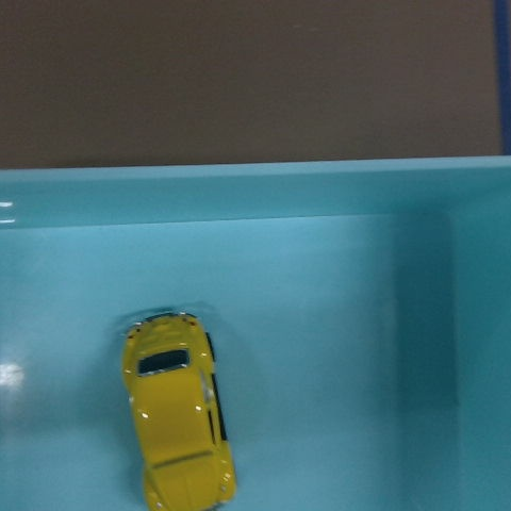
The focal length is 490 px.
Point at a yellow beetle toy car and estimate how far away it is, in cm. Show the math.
Location: (168, 357)
Endpoints: (135, 420), (218, 405)
Apparent span = sqrt((218 - 135)^2 + (420 - 405)^2) = 84 px
Real span ≈ 4.1 cm
Distance = focal length * real span / apparent span = 490 * 4.1 / 84 = 23.9 cm
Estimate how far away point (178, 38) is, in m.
0.29
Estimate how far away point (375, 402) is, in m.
0.29
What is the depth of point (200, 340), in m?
0.26
